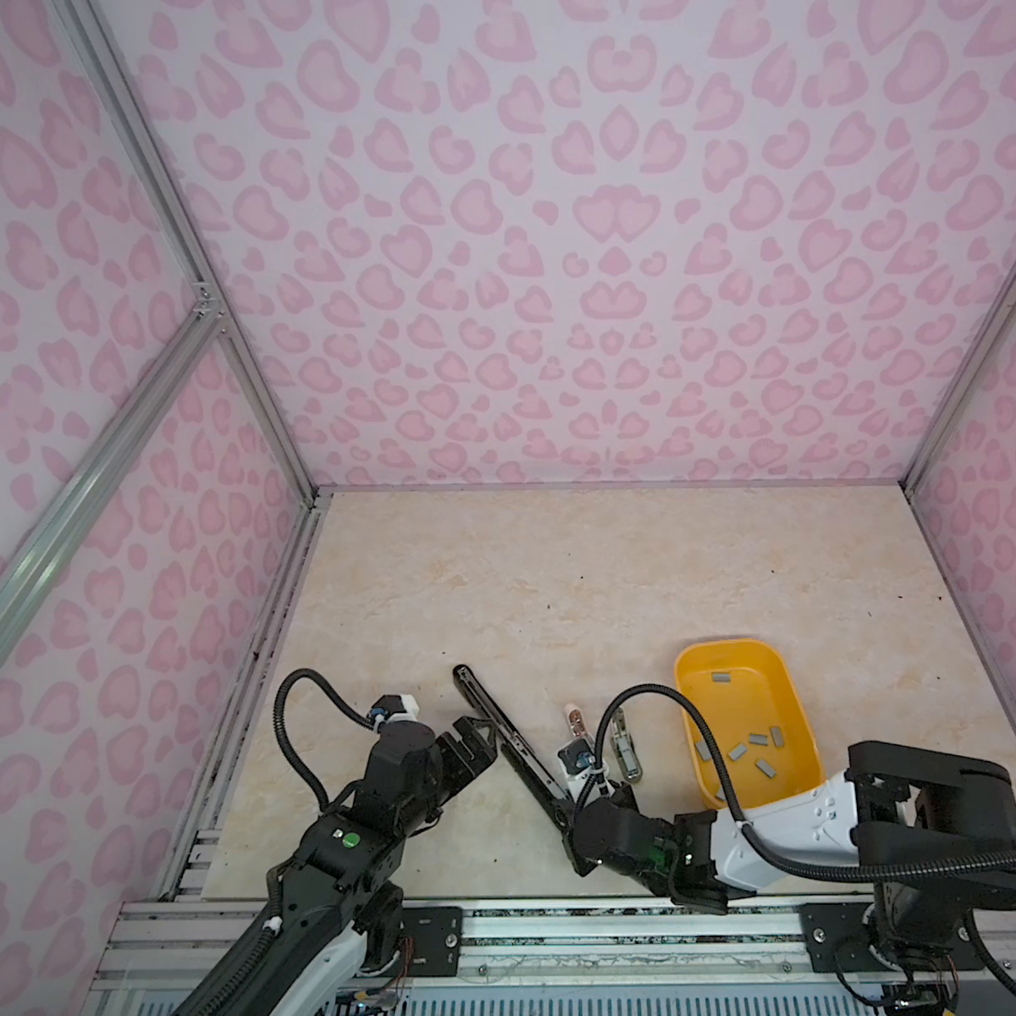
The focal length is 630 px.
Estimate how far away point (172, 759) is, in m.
0.877
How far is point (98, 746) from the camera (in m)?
0.750
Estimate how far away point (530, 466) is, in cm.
123.5
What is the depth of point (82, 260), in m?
0.726
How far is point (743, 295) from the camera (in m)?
0.980
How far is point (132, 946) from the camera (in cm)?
77.0
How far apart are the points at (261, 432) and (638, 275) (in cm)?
70.1
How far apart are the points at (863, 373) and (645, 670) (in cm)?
62.9
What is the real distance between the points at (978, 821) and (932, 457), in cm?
90.9
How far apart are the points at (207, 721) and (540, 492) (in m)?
0.671
